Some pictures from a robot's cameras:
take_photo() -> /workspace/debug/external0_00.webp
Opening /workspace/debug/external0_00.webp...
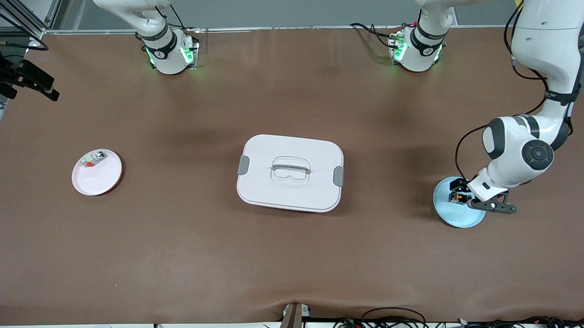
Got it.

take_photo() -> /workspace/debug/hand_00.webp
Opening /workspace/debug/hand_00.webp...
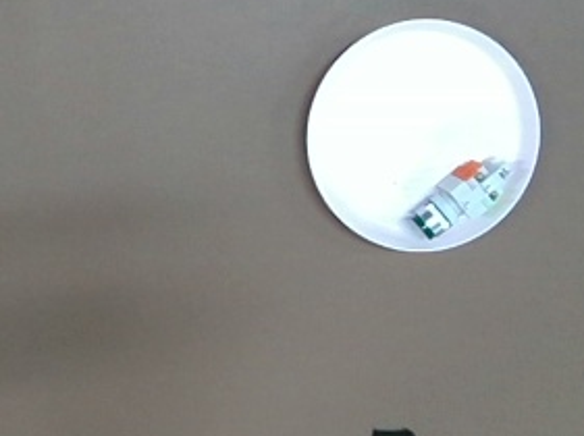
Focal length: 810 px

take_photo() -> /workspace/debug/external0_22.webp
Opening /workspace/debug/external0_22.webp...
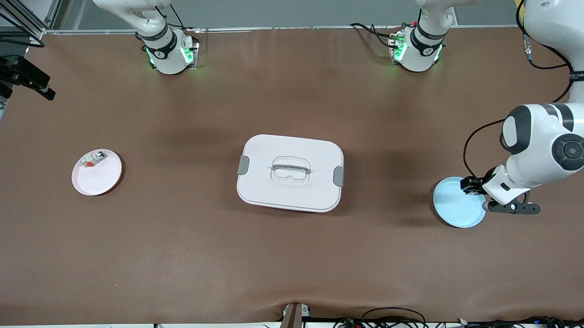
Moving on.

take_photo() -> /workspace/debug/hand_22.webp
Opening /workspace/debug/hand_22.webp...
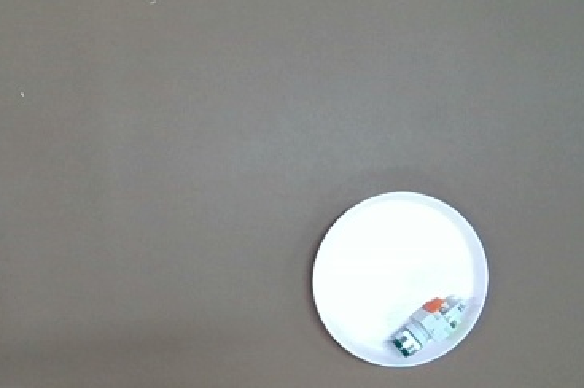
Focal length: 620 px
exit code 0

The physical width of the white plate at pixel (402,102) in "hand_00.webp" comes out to 18.6 cm.
